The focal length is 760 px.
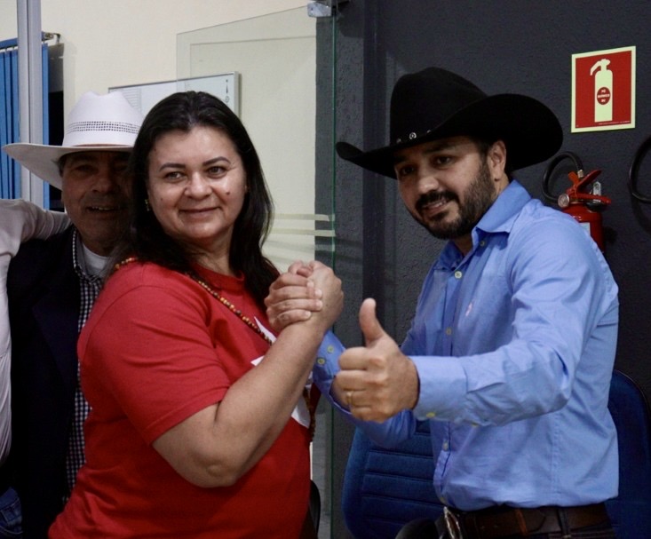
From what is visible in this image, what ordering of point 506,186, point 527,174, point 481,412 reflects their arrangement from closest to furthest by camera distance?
1. point 481,412
2. point 506,186
3. point 527,174

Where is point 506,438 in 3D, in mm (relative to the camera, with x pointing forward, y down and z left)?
(1500, 334, -359)

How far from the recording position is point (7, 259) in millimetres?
1830

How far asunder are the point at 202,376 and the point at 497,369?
0.50m

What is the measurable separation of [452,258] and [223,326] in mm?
610

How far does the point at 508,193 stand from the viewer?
1.64 meters

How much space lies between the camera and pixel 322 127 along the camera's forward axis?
3258 millimetres

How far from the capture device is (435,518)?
2.23 m

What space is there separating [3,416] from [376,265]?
1.75m

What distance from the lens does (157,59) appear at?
4395 mm

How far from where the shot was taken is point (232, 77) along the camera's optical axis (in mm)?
3406

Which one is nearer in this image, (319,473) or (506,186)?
(506,186)

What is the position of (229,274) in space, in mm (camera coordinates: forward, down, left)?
(1646, 12, 208)

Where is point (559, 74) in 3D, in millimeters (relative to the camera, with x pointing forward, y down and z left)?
(2525, -651, -778)

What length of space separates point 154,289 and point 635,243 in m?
1.63

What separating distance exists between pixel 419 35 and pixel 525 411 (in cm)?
211

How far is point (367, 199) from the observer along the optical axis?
317cm

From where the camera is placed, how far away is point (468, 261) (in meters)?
1.67

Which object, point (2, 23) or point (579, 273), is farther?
point (2, 23)

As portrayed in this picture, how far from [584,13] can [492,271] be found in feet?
4.34

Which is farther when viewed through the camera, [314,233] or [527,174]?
[314,233]

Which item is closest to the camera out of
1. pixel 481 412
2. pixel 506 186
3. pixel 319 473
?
pixel 481 412

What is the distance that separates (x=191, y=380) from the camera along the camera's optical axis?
4.27 feet
